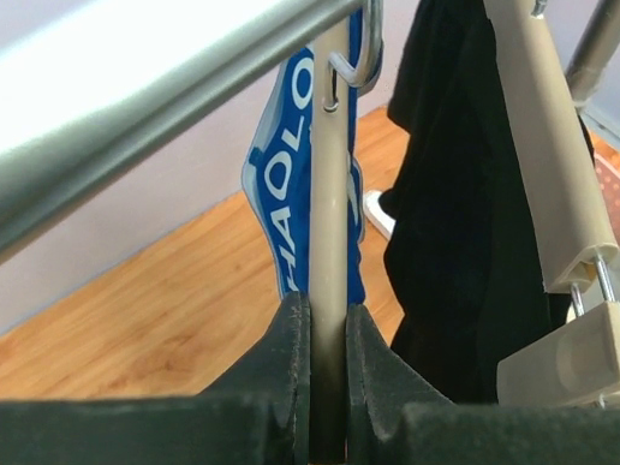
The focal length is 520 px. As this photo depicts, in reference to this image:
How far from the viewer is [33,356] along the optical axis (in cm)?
60.4

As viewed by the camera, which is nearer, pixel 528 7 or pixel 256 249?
pixel 528 7

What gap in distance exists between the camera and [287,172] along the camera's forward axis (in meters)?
0.197

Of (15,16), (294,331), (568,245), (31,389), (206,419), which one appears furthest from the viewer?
(31,389)

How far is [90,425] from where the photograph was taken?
0.034 m

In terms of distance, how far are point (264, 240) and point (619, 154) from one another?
0.535 m

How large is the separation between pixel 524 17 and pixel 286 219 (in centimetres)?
11.8

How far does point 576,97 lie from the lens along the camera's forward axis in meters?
0.309

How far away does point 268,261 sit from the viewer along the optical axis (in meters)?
0.661

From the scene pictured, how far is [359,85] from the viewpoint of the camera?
14.1 cm

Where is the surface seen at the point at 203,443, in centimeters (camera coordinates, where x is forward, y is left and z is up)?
(3.3, 0.7, -1.4)

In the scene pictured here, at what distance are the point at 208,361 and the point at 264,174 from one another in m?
0.435

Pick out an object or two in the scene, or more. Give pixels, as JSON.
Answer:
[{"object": "beige clip", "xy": [600, 356]}]

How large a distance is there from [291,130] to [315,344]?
102 mm

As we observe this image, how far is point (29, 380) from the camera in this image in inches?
23.22

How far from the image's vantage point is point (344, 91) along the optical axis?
0.461 ft

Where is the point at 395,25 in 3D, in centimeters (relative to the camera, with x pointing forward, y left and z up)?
(68.1, -11.4, 27.1)

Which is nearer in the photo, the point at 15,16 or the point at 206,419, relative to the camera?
the point at 206,419
